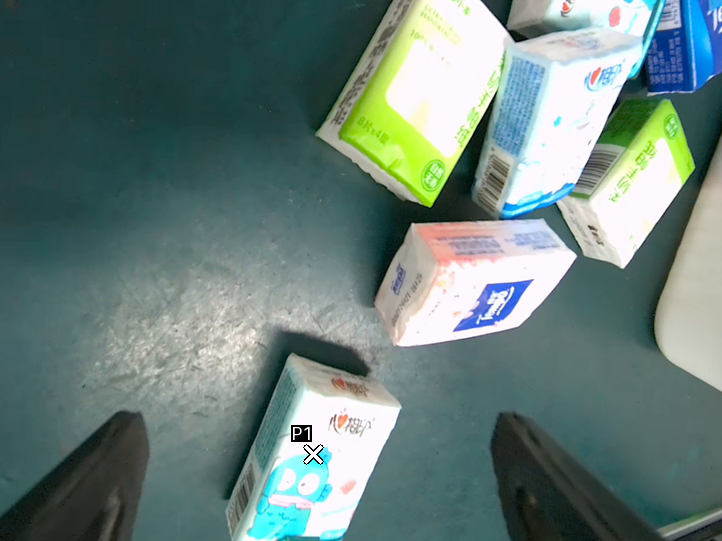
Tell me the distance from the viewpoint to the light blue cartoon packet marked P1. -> 163 mm
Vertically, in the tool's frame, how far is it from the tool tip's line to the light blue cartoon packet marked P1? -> 68 mm down
